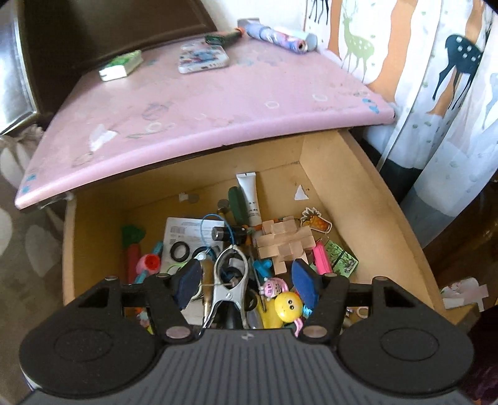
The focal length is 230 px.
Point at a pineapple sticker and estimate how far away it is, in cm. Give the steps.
Position in the image: (312, 217)
Edges: (302, 215), (332, 224)
Size in pixels = sqrt((332 - 302)**2 + (224 - 215)**2) = 31 px
True size ~ 5.2 cm
Depth = focal length * true size / size in pixels = 230 * 5.2 / 31 = 38.6 cm
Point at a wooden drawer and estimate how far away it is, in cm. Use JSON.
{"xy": [341, 183], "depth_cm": 30.8}
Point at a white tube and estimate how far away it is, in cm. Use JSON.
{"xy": [246, 180], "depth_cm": 39.8}
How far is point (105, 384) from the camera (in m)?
0.034
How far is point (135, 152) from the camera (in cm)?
19.2
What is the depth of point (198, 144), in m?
0.204
